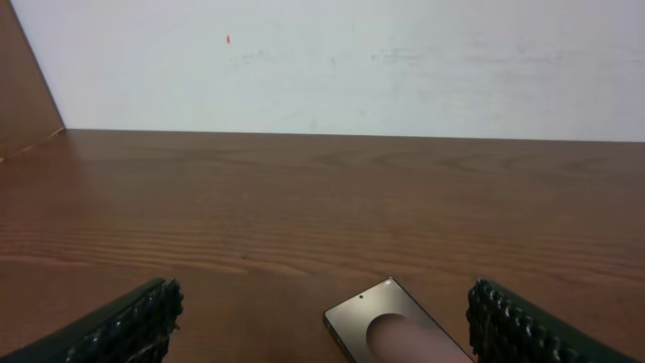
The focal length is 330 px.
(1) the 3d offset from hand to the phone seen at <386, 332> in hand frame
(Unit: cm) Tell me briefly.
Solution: Head 4.9 cm right, 14.8 cm down and 10.9 cm forward.
